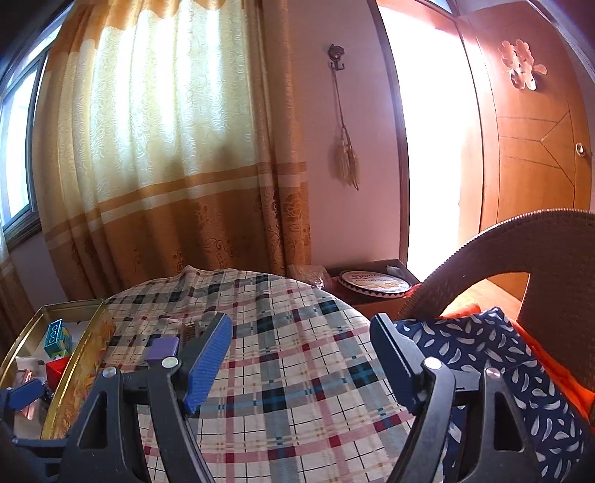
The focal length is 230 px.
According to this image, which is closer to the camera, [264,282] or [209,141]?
[264,282]

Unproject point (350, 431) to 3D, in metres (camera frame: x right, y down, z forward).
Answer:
(0.038, 0.131, 0.131)

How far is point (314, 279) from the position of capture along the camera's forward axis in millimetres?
664

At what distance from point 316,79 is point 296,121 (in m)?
0.300

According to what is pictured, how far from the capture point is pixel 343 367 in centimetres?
19.2

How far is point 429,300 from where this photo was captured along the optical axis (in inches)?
13.78

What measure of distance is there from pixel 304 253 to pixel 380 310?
28.3 cm

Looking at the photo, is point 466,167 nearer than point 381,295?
No

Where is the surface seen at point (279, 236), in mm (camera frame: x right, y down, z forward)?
(-58, -55, 651)

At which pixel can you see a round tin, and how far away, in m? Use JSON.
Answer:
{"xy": [374, 283], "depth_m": 0.734}

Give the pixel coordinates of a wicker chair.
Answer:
[521,253]

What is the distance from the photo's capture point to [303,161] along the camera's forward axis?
24.73 inches

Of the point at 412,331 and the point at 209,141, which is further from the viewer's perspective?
the point at 209,141

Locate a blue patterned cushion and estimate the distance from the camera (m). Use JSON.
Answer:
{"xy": [483, 357], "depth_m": 0.220}

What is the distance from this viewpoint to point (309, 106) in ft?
2.225

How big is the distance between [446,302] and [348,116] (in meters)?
0.711

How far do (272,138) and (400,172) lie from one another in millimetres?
597

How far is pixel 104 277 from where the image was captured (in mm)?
567

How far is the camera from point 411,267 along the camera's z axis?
1.151m

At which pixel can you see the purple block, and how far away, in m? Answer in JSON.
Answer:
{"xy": [164, 348], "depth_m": 0.215}

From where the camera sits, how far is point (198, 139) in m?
0.530
